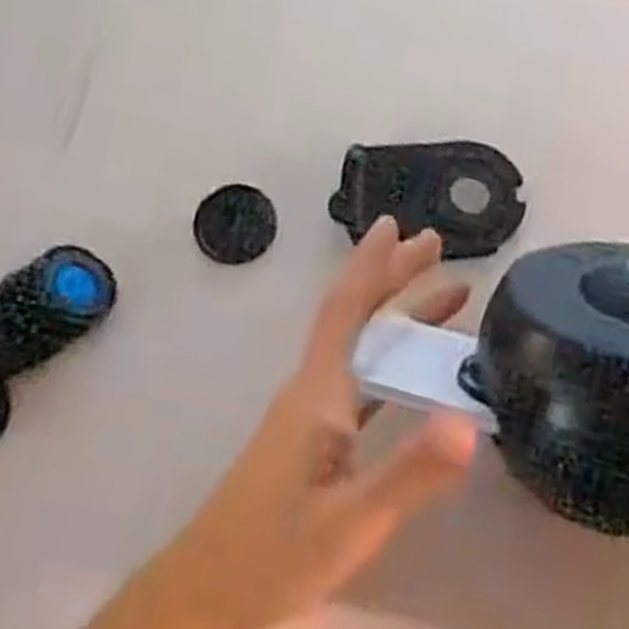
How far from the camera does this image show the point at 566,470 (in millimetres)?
340

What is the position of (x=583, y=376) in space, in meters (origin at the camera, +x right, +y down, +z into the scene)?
(0.091, 0.021, 0.337)

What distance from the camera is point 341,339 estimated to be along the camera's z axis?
382 millimetres

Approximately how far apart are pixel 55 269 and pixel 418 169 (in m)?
0.170

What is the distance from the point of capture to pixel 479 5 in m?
0.529

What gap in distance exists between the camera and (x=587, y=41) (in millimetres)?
525

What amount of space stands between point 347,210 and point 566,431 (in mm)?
174

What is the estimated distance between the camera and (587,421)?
33.7 cm

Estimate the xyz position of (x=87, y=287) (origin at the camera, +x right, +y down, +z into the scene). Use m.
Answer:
(-0.102, -0.013, 0.475)

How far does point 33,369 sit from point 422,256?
187mm

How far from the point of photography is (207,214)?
1.602ft

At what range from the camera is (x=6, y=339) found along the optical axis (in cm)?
47.4

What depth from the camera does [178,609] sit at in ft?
1.227

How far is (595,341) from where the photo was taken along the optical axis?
1.110 ft

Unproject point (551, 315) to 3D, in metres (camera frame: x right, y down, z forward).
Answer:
(0.083, 0.001, 0.348)
